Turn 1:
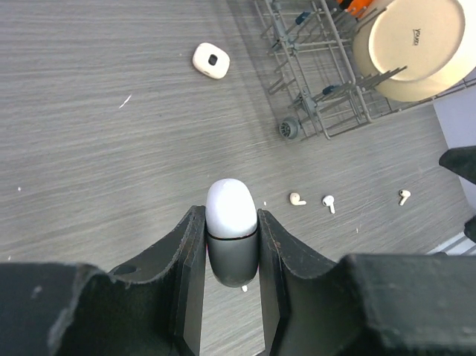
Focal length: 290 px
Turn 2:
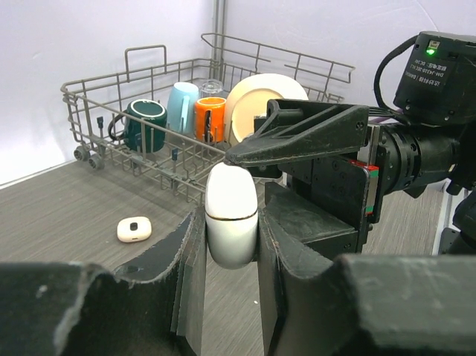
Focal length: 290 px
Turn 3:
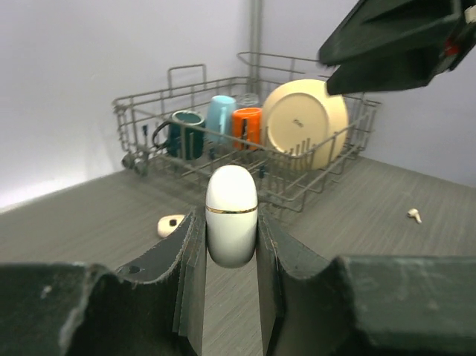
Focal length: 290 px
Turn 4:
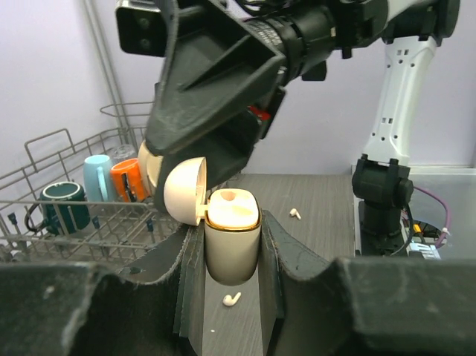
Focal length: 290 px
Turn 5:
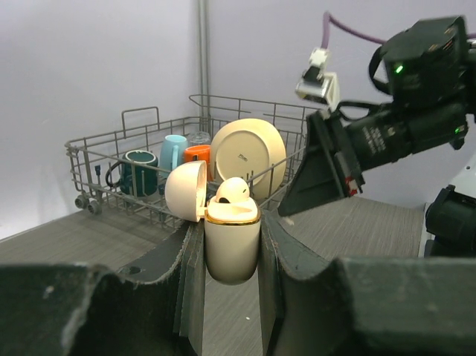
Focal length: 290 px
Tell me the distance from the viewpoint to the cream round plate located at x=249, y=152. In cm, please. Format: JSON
{"value_cm": 65.9}

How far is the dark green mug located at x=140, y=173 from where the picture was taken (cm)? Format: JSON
{"value_cm": 65.4}

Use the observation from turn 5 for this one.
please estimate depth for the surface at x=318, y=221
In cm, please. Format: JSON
{"value_cm": 65.9}

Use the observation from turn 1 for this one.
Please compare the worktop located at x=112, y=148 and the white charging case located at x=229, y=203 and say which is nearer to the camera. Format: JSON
{"value": "white charging case"}

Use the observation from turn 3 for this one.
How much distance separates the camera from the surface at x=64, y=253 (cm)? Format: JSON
{"value_cm": 45.1}

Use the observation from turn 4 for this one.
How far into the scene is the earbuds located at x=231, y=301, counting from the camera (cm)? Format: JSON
{"value_cm": 43.8}

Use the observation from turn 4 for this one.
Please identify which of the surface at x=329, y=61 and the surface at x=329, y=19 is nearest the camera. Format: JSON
{"value": "surface at x=329, y=19"}

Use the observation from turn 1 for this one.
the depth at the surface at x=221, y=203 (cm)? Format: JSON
{"value_cm": 12.3}

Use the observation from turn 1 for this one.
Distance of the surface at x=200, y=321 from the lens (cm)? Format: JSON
{"value_cm": 12.1}

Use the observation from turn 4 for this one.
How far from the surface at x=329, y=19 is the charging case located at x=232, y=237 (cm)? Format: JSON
{"value_cm": 21.9}

